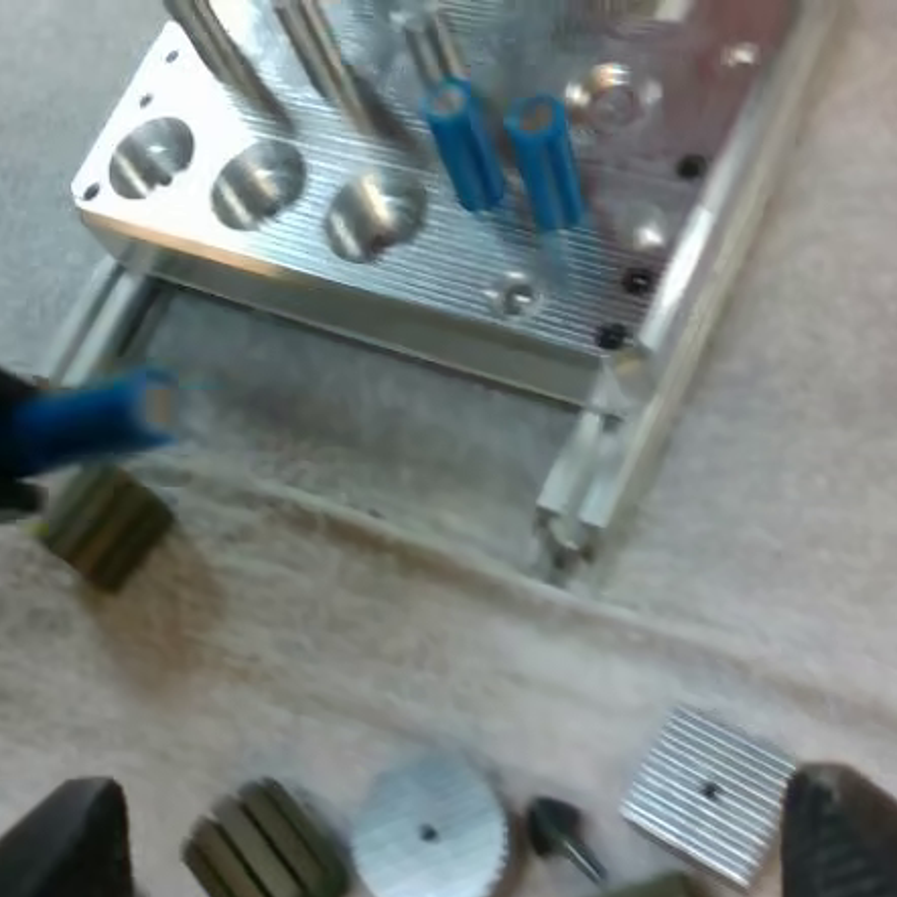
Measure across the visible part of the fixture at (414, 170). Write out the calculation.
Real span: about 25.5 cm
Edges: (145, 54), (721, 302)
Span in the image = sqrt((721 - 145)^2 + (302 - 54)^2) = 627 px
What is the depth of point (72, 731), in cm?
46.8
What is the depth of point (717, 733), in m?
0.377
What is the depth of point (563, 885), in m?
0.393
